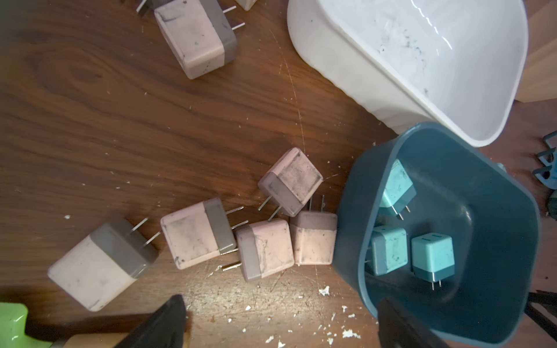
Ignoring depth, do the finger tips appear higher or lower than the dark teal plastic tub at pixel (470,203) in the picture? Lower.
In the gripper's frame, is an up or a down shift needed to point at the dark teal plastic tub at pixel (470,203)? Down.
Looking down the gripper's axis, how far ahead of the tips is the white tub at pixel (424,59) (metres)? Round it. 0.22 m.
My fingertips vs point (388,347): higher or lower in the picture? Higher.
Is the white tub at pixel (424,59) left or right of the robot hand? Right.
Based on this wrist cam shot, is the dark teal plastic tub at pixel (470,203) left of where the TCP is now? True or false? False.
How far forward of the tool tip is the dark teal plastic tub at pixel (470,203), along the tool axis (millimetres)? 160 mm.
